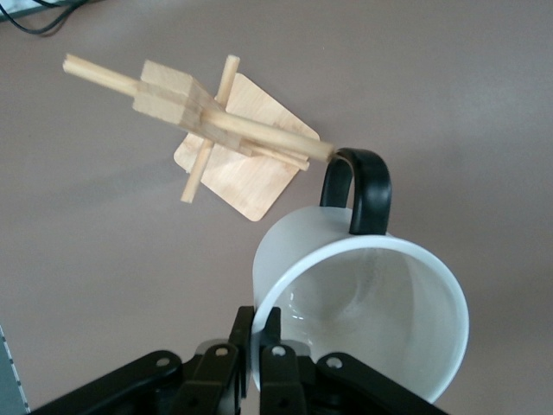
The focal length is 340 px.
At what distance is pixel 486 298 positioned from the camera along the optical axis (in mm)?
515

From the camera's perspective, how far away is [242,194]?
498 millimetres

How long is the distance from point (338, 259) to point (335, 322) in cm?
4.4

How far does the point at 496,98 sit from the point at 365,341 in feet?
1.499

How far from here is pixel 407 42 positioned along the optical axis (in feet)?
1.572

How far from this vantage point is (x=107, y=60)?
1.624 feet

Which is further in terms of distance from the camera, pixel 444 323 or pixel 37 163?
pixel 37 163

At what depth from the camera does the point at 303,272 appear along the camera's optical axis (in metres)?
0.212

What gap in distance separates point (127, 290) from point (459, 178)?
54.0cm

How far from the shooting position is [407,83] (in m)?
0.485

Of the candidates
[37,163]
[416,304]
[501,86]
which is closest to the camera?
[416,304]

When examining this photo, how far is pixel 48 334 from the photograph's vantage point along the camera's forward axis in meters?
0.541

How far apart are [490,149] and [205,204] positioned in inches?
17.07

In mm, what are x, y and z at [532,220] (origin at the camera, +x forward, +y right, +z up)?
(500, 382, -13)

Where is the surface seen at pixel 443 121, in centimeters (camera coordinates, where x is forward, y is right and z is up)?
(48.9, 24.2, 13.2)

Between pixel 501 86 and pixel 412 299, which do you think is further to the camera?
pixel 501 86

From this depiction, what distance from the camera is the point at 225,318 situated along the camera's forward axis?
0.530 metres

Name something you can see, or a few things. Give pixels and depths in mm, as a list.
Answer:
- handle [359, 186]: 135 mm
- peg [295, 149]: 176 mm
